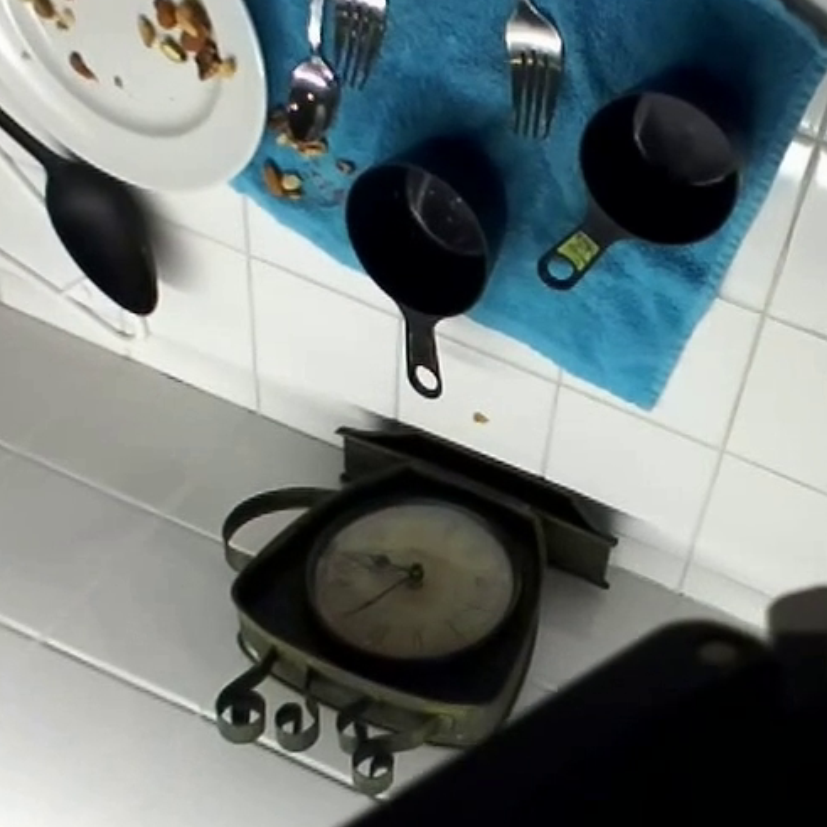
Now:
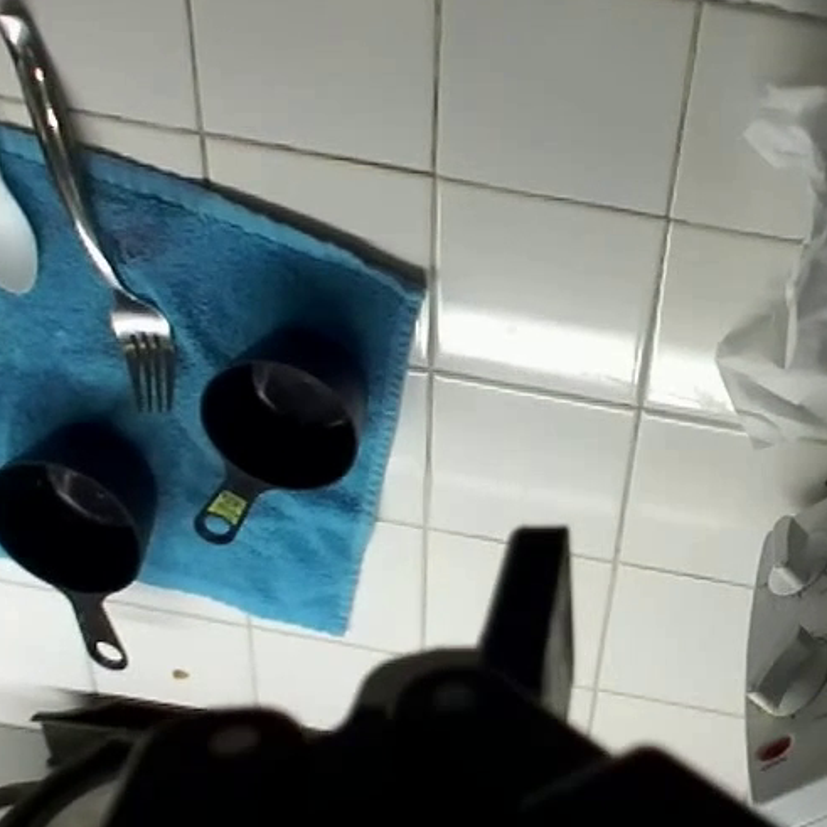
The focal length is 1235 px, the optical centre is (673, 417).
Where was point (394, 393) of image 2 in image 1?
[774, 160]
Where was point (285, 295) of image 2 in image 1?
[689, 31]
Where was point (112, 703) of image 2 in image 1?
[409, 432]
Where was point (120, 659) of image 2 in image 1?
[434, 387]
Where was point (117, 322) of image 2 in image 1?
[511, 34]
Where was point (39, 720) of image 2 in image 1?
[342, 434]
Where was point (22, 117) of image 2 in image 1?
out of view
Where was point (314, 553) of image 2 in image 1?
[645, 318]
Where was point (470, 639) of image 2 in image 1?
[775, 441]
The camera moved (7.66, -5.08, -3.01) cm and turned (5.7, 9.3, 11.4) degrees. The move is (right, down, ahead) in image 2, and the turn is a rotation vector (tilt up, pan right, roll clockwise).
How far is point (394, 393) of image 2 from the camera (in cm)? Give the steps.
Same point in image 1: (774, 160)
Lens distortion: small
Without the rotation = (774, 160) rotated by (-5.7, -9.3, -11.4) degrees = (534, 290)
Shift in x = 534 - 394 = 140 px
Pixels from centre = 534 - 673 = -139 px
Depth = (focal length * move right - pixels from centre * move ahead) / shift = (1235 * 7.66 - (-139) * (-3.01)) / 140 = (9460.1 - 418.39) / 140 = 9041.71 / 140 = 64.6 cm
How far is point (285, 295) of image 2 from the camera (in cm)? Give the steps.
Same point in image 1: (689, 31)
Lens distortion: small
Without the rotation = (689, 31) rotated by (-5.7, -9.3, -11.4) degrees = (426, 181)
Shift in x = 426 - 285 = 141 px
Pixels from centre = 426 - 673 = -247 px
Depth = (focal length * move right - pixels from centre * move ahead) / shift = (1235 * 7.66 - (-247) * (-3.01)) / 141 = (9460.1 - 743.47) / 141 = 8716.63 / 141 = 61.8 cm
